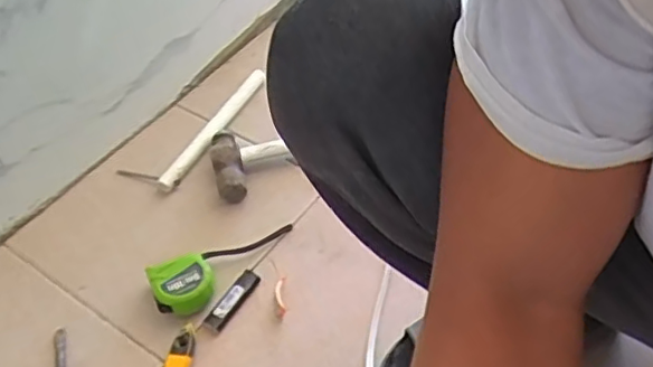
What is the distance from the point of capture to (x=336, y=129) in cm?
35.4

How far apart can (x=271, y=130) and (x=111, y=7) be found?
0.907ft

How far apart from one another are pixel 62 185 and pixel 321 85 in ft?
1.971

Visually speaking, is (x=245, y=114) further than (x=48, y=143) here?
Yes

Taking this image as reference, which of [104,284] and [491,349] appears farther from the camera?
[104,284]

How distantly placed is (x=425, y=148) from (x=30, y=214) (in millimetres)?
627

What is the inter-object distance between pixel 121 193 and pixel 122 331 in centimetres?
19.8

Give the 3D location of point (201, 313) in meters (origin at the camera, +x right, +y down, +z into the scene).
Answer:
(-0.134, 0.140, 0.714)

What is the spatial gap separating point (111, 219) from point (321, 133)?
527 millimetres

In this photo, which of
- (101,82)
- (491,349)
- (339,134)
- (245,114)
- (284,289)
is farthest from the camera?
(245,114)

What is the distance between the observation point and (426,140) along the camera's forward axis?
35.6cm

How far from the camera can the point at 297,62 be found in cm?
35.2

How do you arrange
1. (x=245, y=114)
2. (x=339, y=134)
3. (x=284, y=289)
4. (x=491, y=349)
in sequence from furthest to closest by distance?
1. (x=245, y=114)
2. (x=284, y=289)
3. (x=339, y=134)
4. (x=491, y=349)

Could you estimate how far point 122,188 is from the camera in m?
0.847

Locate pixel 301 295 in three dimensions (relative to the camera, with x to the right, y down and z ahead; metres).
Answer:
(-0.028, 0.124, 0.734)

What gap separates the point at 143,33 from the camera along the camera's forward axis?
0.852 metres

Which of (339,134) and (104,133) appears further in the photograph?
(104,133)

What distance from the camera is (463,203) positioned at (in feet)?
1.066

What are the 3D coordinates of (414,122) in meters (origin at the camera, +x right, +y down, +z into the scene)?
(0.046, -0.032, 0.350)

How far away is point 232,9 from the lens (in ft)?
3.207

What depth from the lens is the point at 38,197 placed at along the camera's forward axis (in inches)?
32.42

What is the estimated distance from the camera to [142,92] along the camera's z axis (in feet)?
2.947

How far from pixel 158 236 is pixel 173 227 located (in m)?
0.022
